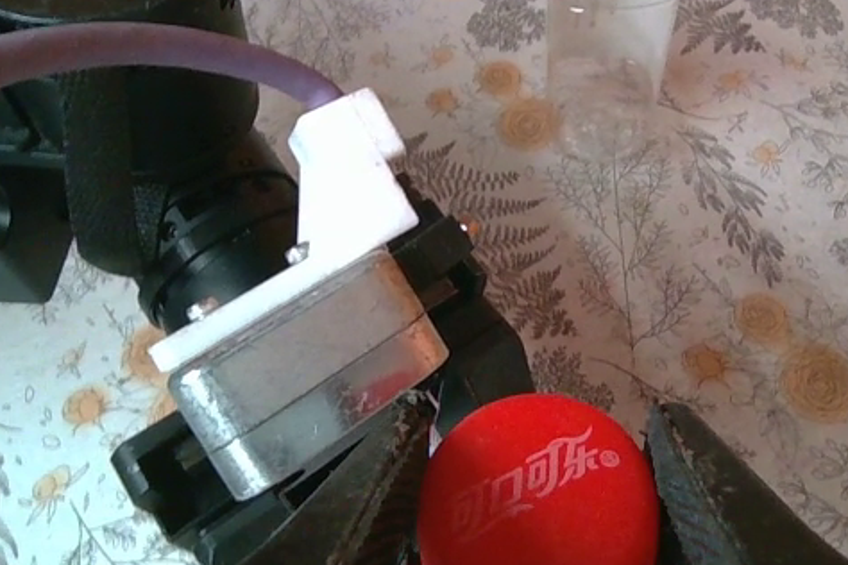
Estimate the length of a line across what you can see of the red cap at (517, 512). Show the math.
True span ≈ 2.8 cm
Endpoints: (419, 512), (657, 512)
Apparent span = 657 - 419 = 238 px
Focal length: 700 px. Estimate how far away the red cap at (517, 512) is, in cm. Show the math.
Distance = focal length × true span / apparent span = 700 × 2.8 / 238 = 8.2 cm
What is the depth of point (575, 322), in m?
0.357
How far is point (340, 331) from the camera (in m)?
0.124
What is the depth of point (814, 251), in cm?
37.3
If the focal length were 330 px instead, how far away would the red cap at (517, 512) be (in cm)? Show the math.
Distance = focal length × true span / apparent span = 330 × 2.8 / 238 = 3.9 cm
